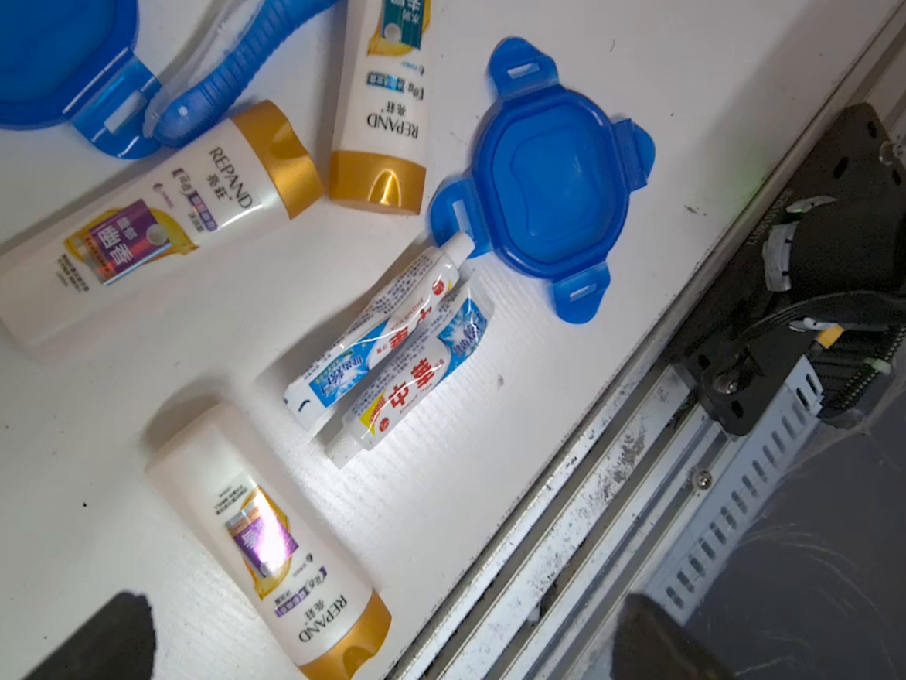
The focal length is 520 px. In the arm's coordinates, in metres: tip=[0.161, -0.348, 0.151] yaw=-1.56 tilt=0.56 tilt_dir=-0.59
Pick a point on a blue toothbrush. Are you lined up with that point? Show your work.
Blue toothbrush: pixel (261, 42)
Where the gripper would land: (279, 452)
Gap right in the picture ≈ -0.008 m
Gap up in the picture ≈ 0.152 m
Picture right, in the arm's axes = (cos(yaw), sin(yaw)) = (cos(-1.56), sin(-1.56)) = (0.011, -1.000)
Picture up, in the arm's axes = (-sin(yaw), cos(yaw)) = (1.000, 0.011)
Move = gap right * picture right + gap up * picture up = -0.008 * (0.011, -1.000) + 0.152 * (1.000, 0.011) = (0.152, 0.010) m
Goal = tip + move = (0.161, -0.348) + (0.152, 0.010) = (0.313, -0.338) m
Length of the move = sqrt(0.152^2 + 0.010^2) = 0.152 m
Lined up (within 0.02 m)? 0.152 >= 0.02, so no
